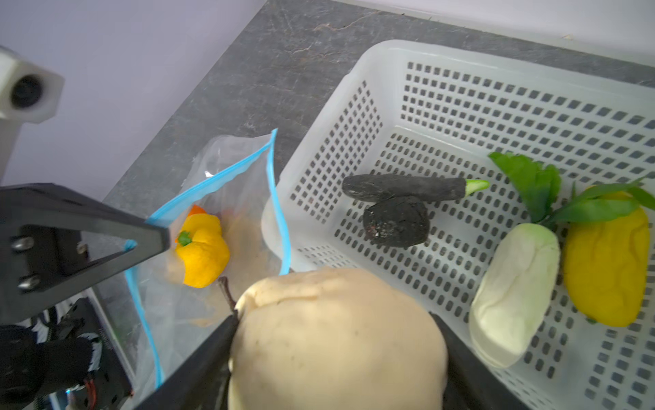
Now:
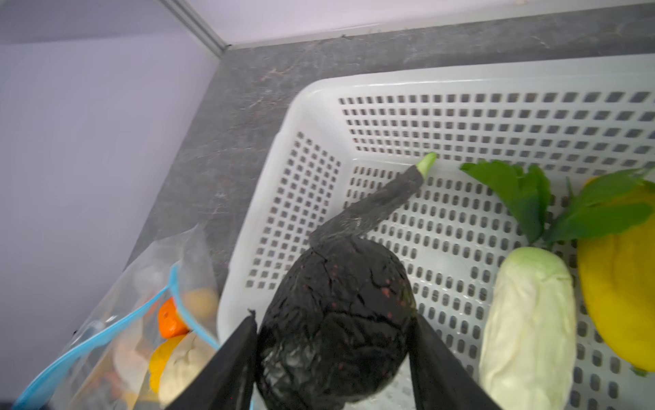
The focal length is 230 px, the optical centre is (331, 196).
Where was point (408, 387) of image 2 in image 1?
[405, 315]
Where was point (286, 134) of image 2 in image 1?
[354, 77]
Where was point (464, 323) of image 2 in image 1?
[462, 275]
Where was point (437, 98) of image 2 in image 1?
[497, 86]
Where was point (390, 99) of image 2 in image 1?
[456, 76]
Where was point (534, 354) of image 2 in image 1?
[522, 295]
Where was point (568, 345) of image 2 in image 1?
[546, 295]
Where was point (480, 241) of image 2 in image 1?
[490, 217]
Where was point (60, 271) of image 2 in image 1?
[60, 152]
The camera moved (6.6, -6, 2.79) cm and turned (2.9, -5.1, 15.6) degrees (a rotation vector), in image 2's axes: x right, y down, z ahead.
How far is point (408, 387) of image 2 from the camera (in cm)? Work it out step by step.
Same point in image 1: (405, 315)
Lens distortion: small, but non-square pixels can throw off triangulation
Estimated depth ≈ 21.5 cm
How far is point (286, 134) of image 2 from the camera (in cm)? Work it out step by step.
Same point in image 1: (354, 77)
Lens distortion: small, but non-square pixels can throw off triangulation
Estimated depth ≈ 24.9 cm
